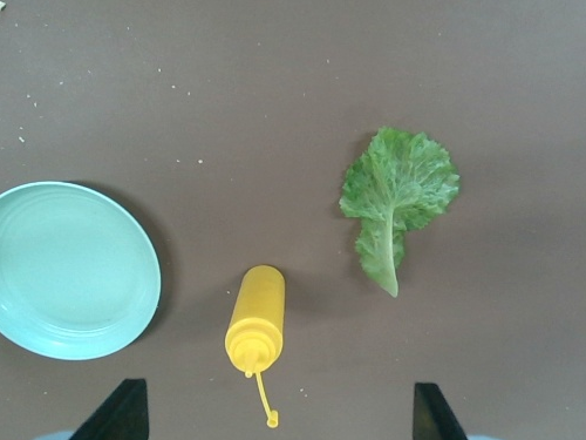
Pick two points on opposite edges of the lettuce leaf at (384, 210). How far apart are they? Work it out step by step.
True size ~ 14.1 cm
Edge pixels: (358, 255), (428, 138)
Size in the image = sqrt((428 - 358)**2 + (255 - 138)**2) = 136 px
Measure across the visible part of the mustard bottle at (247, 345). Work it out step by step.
True size ~ 4.5 cm
Edge pixels: (225, 344), (281, 347)
Size in the image = sqrt((281 - 225)**2 + (347 - 344)**2) = 56 px
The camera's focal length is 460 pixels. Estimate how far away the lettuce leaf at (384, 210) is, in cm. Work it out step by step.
Depth = focal length * true size / size in the image = 460 * 14.1 / 136 = 47.7 cm
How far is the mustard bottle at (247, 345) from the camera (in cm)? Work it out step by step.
Depth = focal length * true size / size in the image = 460 * 4.5 / 56 = 37.0 cm
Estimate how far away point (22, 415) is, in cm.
53.9
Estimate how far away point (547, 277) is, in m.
0.519
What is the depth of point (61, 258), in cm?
48.3
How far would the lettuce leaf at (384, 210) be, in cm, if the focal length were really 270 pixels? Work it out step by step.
Depth = focal length * true size / size in the image = 270 * 14.1 / 136 = 28.0 cm
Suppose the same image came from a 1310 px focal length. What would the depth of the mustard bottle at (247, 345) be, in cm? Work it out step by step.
Depth = focal length * true size / size in the image = 1310 * 4.5 / 56 = 105.3 cm
